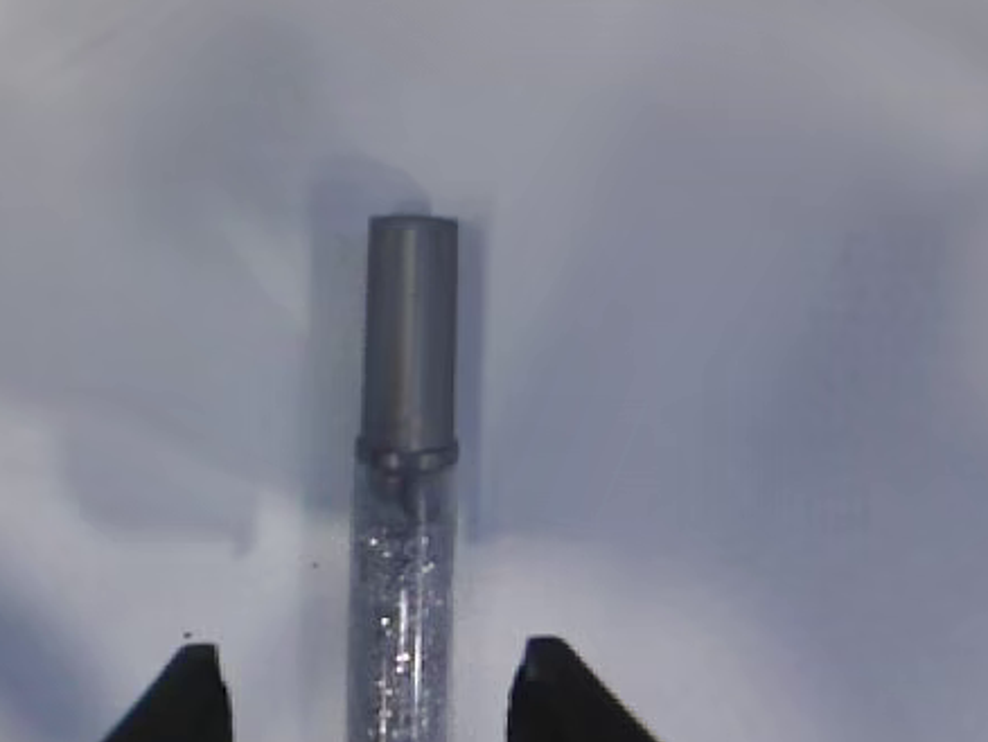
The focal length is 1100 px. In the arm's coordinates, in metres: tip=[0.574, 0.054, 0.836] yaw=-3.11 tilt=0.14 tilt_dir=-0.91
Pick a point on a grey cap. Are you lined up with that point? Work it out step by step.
Grey cap: pixel (411, 343)
Where the gripper would land: (374, 561)
Error right in the image ≈ 0.004 m
Error up in the image ≈ 0.029 m
Image right, in the arm's axes = (cos(yaw), sin(yaw)) = (cos(-3.11), sin(-3.11)) = (-1.000, -0.032)
Image up, in the arm's axes = (-sin(yaw), cos(yaw)) = (0.032, -1.000)
Move = error right × image right + error up × image up = 0.004 × (-1.000, -0.032) + 0.029 × (0.032, -1.000) = (-0.003, -0.029) m
New position = tip + move = (0.574, 0.054) + (-0.003, -0.029) = (0.571, 0.025) m
Length of the move = √((-0.003)² + (-0.029)²) = 0.029 m
Lined up (within 0.02 m)? 0.029 ≥ 0.02, so no
